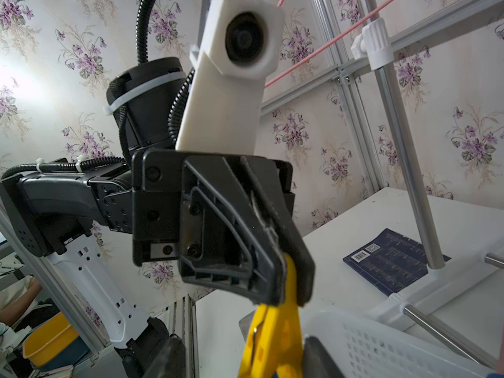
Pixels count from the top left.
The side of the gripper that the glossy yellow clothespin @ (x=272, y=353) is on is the right.
